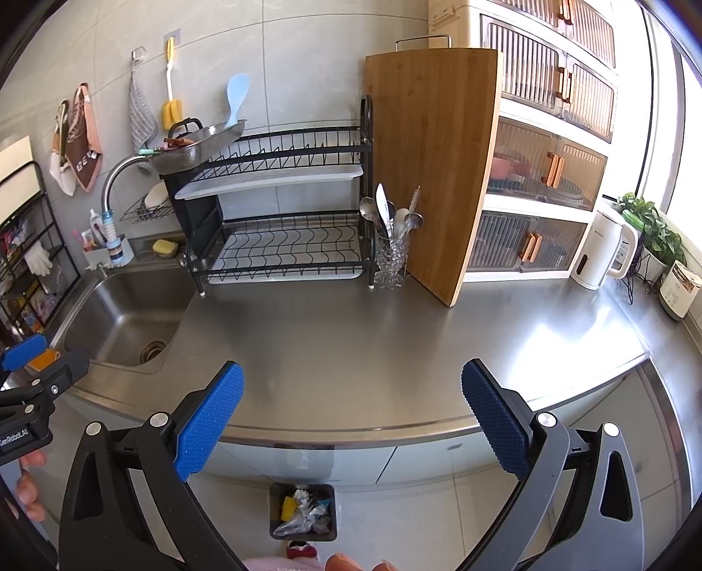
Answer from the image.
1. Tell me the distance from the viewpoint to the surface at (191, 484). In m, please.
0.802 m
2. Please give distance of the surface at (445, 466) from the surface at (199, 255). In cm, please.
94.1 cm
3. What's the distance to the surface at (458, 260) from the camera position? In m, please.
0.469 m
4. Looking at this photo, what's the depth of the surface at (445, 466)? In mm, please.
697 mm
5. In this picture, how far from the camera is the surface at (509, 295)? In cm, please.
56.6 cm
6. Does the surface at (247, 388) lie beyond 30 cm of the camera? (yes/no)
yes
